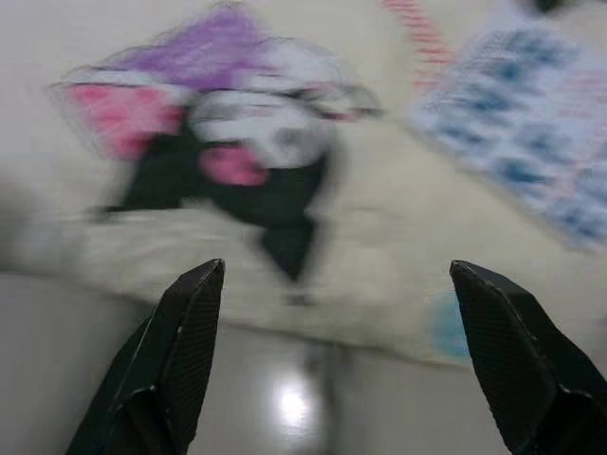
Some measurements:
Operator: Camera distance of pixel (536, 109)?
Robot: 0.335 m
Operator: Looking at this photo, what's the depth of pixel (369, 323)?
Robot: 0.349 m
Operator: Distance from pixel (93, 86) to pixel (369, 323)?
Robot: 0.329 m
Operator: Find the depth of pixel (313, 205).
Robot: 0.331 m
